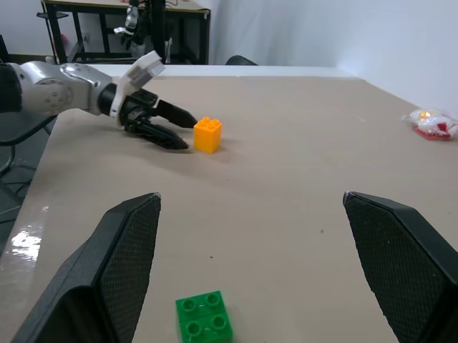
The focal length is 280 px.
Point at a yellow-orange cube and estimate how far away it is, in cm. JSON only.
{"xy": [207, 128], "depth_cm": 39.1}
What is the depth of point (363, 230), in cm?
8.9
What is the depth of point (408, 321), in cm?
6.8
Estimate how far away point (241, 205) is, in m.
0.318
